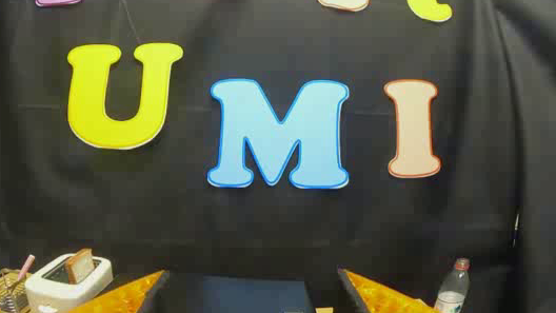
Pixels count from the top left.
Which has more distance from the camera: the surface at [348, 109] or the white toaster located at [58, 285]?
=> The surface at [348, 109]
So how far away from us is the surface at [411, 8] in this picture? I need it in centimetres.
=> 84.9 centimetres
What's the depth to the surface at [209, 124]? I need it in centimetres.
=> 78.2 centimetres
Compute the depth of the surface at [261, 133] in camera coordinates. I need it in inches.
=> 31.4 inches
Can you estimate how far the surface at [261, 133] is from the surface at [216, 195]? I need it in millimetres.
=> 199 millimetres
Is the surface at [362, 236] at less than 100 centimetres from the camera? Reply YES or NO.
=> YES
